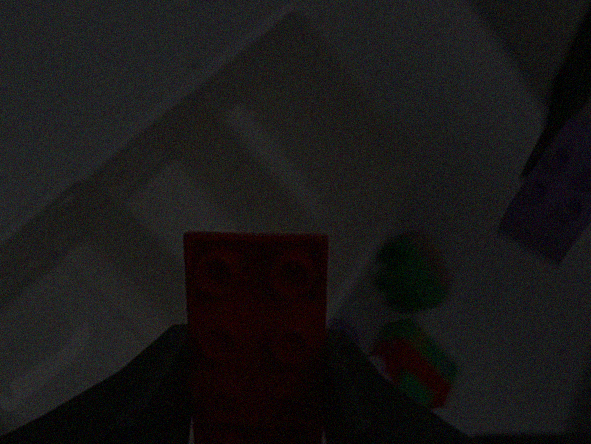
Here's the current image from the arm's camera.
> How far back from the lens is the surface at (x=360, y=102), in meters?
0.40 m
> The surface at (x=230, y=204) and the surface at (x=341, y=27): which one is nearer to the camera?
The surface at (x=230, y=204)
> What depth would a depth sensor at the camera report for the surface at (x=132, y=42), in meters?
0.41 m
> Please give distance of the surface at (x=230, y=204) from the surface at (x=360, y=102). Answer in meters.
0.11 m
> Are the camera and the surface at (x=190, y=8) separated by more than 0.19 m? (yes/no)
Yes
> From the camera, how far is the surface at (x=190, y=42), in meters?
0.44 m
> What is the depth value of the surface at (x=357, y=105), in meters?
0.41 m
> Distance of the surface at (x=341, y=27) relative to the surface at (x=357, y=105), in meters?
0.17 m
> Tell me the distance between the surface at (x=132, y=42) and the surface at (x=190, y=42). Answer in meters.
0.05 m
